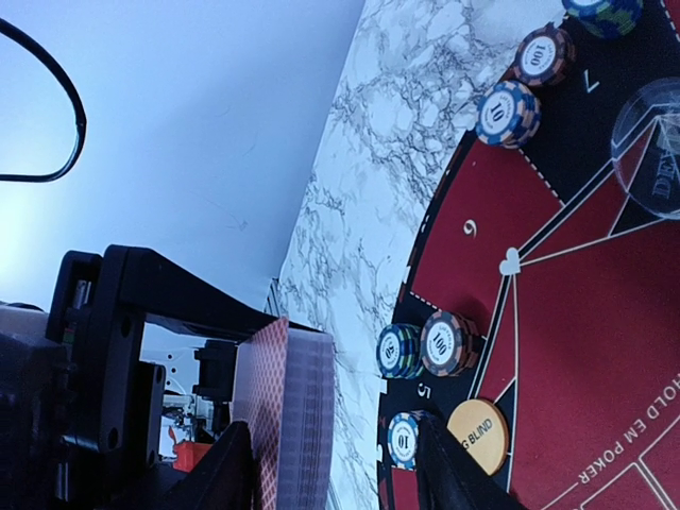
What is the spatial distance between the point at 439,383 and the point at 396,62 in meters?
0.323

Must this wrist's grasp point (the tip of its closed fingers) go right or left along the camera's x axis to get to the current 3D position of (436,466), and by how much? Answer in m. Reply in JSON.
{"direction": "right", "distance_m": 0.024}

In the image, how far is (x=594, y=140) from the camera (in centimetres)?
14.3

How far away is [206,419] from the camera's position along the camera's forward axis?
4.186ft

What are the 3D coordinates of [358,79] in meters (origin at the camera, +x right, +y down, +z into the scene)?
(0.037, -0.233, 0.458)

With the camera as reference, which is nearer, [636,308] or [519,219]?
[636,308]

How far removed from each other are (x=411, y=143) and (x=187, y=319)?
10.23 inches

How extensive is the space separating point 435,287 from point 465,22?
21.9 cm

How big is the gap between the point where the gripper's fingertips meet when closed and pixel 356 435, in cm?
25.4

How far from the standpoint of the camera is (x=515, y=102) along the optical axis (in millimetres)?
176

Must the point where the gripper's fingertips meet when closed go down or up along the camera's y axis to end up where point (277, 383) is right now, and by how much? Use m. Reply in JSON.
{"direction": "up", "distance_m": 0.018}

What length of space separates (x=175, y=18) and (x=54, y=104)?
0.247m

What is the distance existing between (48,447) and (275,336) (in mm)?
84

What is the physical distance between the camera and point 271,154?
599 millimetres

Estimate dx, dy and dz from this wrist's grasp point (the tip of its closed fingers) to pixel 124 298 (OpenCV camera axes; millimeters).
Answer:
(-68, -37, 12)

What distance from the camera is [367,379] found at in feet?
1.047

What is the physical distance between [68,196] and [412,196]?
1.936ft

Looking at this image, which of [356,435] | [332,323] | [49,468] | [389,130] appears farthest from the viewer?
[332,323]

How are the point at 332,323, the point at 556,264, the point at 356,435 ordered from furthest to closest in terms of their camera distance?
the point at 332,323 > the point at 356,435 > the point at 556,264

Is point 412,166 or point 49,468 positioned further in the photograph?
point 412,166

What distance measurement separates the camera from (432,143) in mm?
282

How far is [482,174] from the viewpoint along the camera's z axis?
0.220 meters

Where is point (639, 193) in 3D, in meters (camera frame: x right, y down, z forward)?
(0.129, -0.024, 0.115)

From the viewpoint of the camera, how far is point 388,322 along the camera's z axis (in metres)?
0.303

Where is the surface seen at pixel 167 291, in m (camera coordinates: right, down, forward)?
(-0.054, 0.013, 0.113)

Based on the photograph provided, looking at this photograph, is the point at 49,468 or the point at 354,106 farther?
the point at 354,106

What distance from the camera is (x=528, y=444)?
0.494 feet
